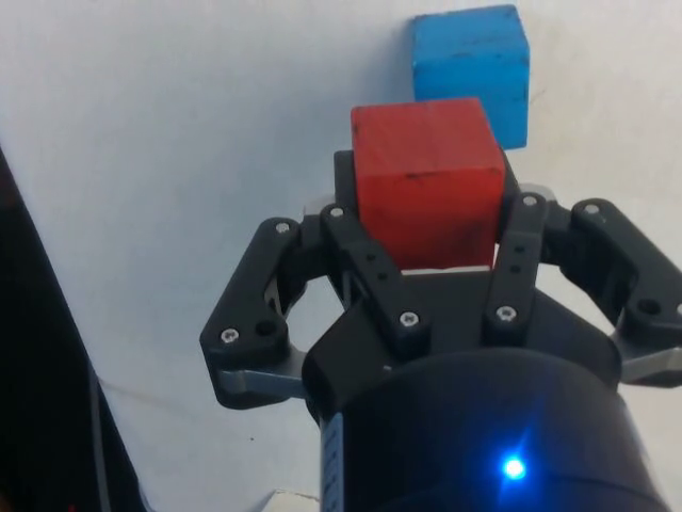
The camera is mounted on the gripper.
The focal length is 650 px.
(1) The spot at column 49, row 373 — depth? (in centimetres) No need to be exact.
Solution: ~108 cm
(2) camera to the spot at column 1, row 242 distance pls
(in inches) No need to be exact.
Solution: ~46 in
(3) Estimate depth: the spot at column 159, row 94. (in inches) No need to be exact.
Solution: ~14 in
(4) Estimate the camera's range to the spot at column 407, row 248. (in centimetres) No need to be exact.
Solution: ~20 cm
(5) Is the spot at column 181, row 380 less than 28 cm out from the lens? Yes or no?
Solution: no
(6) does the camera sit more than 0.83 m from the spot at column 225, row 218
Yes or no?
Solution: no
